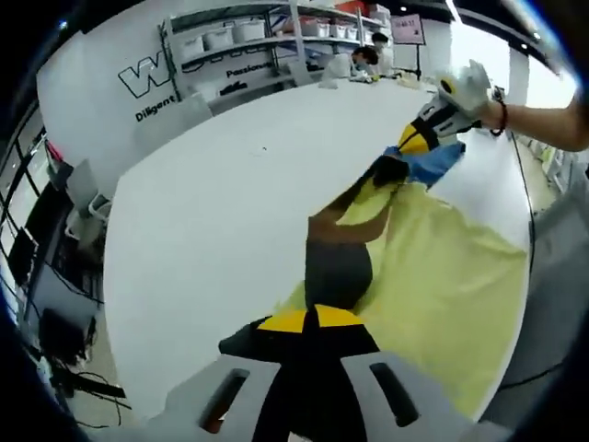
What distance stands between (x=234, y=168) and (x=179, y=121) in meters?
0.625

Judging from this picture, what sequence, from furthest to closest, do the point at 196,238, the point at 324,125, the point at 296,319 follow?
the point at 324,125 → the point at 196,238 → the point at 296,319

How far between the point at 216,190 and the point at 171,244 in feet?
0.408

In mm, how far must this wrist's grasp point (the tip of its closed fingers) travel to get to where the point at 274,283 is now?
84

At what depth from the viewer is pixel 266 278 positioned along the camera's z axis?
0.677ft

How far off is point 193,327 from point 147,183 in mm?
341

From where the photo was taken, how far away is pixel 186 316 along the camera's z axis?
0.543 feet

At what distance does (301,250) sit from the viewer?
9.17 inches

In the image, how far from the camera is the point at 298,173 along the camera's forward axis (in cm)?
34.7

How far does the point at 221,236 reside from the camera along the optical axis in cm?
24.3

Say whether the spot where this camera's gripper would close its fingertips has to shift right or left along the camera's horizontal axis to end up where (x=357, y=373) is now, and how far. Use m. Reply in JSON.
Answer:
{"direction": "right", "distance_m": 0.023}

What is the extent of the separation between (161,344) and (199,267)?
0.354 feet

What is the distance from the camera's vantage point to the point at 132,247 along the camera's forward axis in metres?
0.216

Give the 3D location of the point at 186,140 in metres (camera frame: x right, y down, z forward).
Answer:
(-0.343, -0.245, 0.485)

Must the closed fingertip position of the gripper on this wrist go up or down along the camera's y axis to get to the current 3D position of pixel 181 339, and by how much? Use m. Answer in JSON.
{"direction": "down", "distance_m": 0.071}

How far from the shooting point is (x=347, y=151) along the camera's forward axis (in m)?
0.424

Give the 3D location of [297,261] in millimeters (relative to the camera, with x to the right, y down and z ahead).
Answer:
(-2, 46, 223)

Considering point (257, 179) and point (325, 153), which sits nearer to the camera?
point (257, 179)

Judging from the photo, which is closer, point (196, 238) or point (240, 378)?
point (240, 378)

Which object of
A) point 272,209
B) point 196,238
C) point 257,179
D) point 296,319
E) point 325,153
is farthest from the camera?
point 325,153

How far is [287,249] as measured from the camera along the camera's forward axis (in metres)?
0.234

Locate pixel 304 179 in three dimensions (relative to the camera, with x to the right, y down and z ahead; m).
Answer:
(0.008, -0.073, 0.335)

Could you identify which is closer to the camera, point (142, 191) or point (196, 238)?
point (196, 238)

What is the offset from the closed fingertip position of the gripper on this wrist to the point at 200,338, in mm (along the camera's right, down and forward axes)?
(-97, 67, 27)

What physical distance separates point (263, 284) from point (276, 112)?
0.657 m

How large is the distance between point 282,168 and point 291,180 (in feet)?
0.135

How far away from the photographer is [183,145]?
1.499ft
